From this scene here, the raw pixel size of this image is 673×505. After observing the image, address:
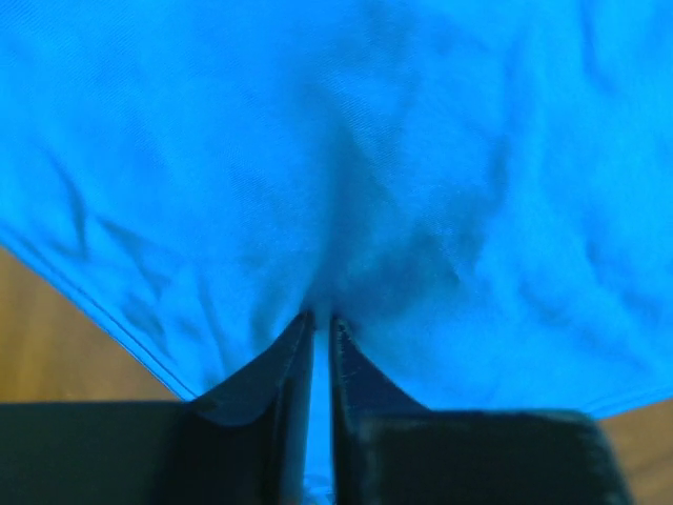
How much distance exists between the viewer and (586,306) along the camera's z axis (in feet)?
0.457

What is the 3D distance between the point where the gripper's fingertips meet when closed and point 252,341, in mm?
29

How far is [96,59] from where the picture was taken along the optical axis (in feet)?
0.369

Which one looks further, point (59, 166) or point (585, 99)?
point (59, 166)

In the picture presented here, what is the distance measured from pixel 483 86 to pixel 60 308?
0.557 feet

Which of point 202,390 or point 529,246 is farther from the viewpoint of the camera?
point 202,390

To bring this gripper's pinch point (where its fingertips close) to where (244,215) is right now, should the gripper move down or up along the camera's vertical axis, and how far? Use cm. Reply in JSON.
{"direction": "up", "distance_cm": 3.7}

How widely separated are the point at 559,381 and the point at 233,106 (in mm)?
153

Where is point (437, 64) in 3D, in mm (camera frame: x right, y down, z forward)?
(25, -50, 107)

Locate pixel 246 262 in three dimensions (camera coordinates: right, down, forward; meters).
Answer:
(-0.033, 0.002, 0.140)

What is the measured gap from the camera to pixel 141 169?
127 mm

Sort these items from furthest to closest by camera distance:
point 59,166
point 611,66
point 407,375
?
1. point 407,375
2. point 59,166
3. point 611,66

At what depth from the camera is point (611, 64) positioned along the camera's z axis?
0.104 meters

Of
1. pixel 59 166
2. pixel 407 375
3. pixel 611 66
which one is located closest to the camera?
pixel 611 66

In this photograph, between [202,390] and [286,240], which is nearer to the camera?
[286,240]

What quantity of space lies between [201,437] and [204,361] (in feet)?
0.464

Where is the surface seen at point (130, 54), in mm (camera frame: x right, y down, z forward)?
(-58, -55, 111)

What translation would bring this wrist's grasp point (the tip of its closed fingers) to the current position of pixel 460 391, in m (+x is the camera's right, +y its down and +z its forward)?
(0.055, 0.030, 0.015)

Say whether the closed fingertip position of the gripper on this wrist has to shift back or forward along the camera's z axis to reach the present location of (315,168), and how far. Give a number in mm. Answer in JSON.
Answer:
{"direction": "back", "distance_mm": 25}

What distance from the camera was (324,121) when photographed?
117 mm

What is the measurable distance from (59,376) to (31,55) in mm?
132

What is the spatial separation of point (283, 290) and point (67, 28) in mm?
98

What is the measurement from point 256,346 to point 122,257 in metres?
0.058

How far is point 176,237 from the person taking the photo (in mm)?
137

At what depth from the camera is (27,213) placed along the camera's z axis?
0.452 feet

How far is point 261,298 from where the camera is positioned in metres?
0.147

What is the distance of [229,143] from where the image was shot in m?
0.121
